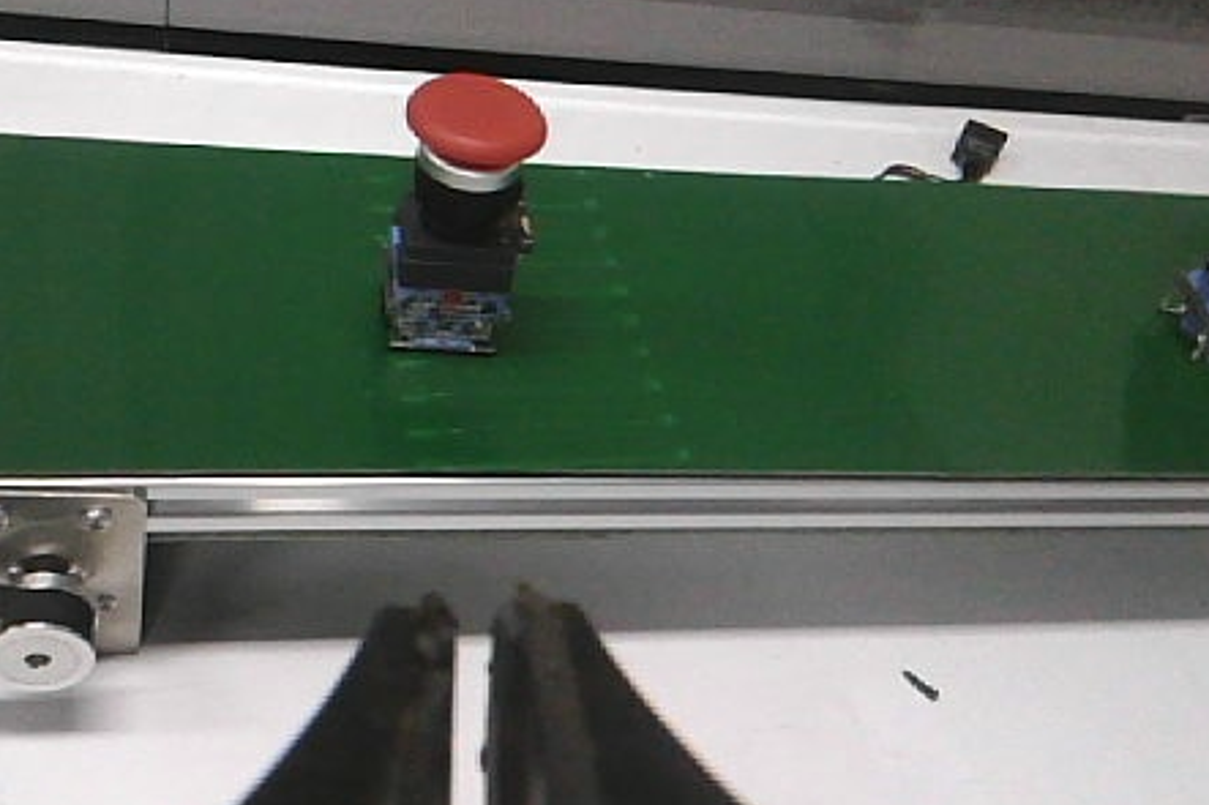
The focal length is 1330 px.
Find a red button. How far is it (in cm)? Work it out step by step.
Pixel: (470, 118)
Endpoints: (410, 122), (544, 122)
Apparent span = 544 - 410 = 134 px
Actual span: about 3.7 cm
Distance from the camera = focal length * actual span / apparent span = 1330 * 3.7 / 134 = 36.7 cm
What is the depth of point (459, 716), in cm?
39.3
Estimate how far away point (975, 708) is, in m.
0.418
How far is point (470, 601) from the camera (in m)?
0.417
